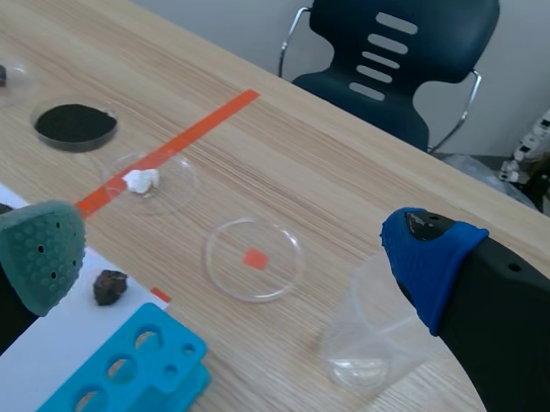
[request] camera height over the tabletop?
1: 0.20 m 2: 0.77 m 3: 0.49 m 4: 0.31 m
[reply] 4
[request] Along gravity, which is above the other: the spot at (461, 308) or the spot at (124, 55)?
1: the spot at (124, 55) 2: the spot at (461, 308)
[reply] 2
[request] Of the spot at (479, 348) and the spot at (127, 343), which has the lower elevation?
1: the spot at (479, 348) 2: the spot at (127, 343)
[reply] 2
